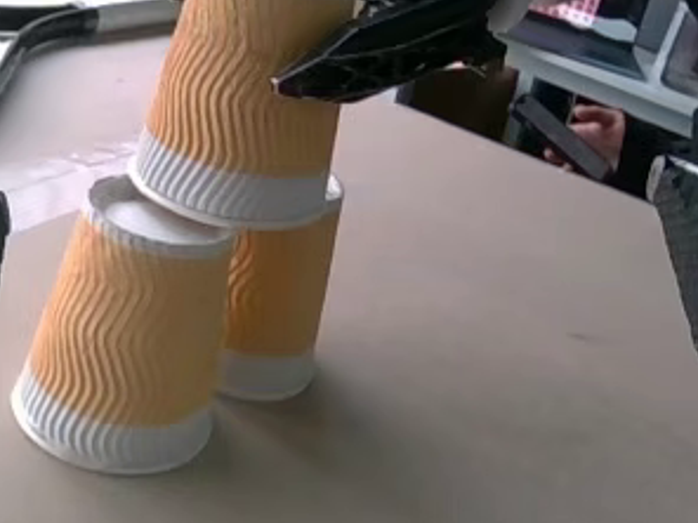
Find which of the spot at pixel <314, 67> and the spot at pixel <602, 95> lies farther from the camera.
The spot at pixel <602, 95> sits farther back.
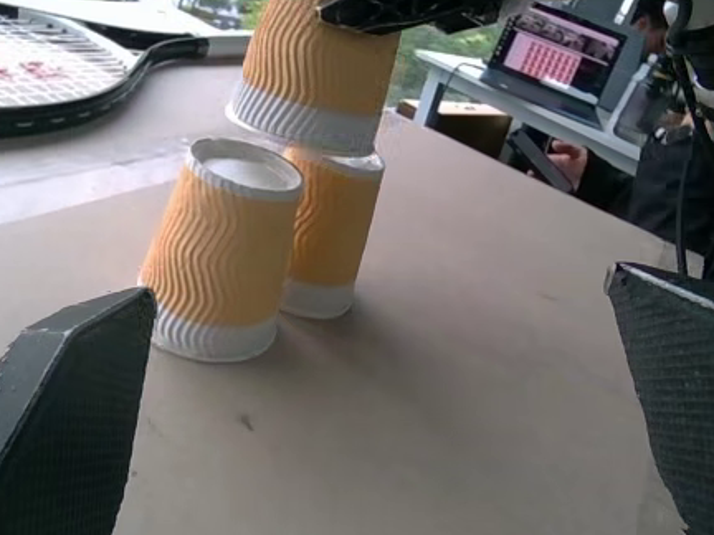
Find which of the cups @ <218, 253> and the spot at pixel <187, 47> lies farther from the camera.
The spot at pixel <187, 47> sits farther back.
